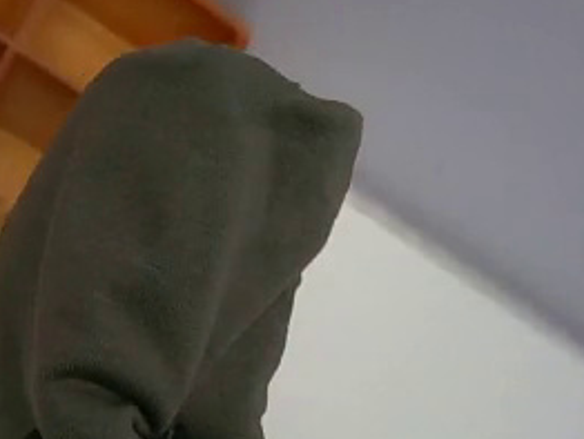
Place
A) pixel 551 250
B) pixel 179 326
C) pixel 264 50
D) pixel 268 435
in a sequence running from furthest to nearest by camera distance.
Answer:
1. pixel 551 250
2. pixel 264 50
3. pixel 268 435
4. pixel 179 326

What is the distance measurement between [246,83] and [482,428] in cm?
36.1

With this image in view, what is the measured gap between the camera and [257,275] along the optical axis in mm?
146

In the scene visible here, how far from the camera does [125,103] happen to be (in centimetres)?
14.6

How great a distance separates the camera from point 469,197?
49.6 cm

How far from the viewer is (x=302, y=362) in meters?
0.415

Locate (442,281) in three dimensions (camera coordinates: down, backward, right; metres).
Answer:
(0.035, -0.503, 0.081)

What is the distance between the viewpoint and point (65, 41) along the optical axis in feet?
1.269

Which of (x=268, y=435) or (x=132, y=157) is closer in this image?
(x=132, y=157)

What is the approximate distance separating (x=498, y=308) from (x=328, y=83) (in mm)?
169

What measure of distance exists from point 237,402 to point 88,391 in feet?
0.115

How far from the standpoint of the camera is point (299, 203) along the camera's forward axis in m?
0.151

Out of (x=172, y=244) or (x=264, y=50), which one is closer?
(x=172, y=244)

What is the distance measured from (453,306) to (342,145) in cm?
35.5

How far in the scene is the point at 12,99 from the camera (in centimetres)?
33.6

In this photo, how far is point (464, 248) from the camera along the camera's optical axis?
0.524 meters

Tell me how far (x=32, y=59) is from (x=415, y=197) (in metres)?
0.243

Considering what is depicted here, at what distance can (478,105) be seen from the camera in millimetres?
446

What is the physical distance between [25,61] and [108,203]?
0.215 metres

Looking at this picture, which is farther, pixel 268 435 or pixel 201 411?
pixel 268 435

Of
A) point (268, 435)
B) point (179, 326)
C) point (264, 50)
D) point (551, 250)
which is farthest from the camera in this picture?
point (551, 250)

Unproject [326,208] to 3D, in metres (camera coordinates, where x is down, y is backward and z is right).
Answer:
(-0.002, -0.155, 0.005)

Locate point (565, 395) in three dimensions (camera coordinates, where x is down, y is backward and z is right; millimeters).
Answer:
(102, -525, 154)
